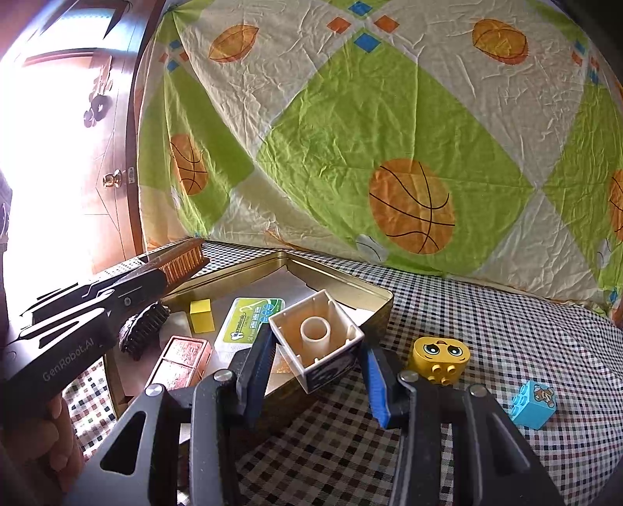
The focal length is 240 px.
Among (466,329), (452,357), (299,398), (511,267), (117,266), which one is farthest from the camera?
(117,266)

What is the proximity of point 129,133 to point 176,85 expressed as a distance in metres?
0.245

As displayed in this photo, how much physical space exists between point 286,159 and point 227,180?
0.511 feet

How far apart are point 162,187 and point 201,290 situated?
481 millimetres

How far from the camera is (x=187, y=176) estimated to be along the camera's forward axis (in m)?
0.493

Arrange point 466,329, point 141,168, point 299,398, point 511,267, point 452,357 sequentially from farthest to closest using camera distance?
point 141,168 → point 511,267 → point 466,329 → point 452,357 → point 299,398

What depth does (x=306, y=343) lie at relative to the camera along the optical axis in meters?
0.096

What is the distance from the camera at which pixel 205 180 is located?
1.624 ft

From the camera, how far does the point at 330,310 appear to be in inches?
4.33

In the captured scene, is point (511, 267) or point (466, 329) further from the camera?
point (511, 267)

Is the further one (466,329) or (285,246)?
(285,246)

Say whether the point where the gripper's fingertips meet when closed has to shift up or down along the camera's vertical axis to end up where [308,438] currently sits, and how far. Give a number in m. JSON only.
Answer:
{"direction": "down", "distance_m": 0.092}

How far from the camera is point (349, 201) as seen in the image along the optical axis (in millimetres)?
398

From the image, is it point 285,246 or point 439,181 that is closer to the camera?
point 439,181

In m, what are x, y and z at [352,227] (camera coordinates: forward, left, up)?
(0.426, -0.068, 0.074)

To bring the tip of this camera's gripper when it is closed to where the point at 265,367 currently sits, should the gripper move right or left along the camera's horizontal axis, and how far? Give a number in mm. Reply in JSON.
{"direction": "left", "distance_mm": 21}

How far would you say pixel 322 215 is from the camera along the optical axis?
44.2 centimetres

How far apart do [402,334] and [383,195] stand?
226mm

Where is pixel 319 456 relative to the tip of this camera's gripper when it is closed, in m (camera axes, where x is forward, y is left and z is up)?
(0.002, -0.002, -0.097)

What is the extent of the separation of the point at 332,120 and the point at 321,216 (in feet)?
0.592

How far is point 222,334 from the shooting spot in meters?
0.174

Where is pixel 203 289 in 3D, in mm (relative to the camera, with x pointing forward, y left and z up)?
(285, 143, -28)

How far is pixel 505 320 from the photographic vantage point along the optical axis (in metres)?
0.275

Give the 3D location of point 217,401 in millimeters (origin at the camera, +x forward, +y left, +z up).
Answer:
(62, 30, -42)

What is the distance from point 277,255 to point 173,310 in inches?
6.84

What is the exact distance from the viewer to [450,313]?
0.304 meters

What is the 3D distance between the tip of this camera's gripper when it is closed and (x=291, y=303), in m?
0.187
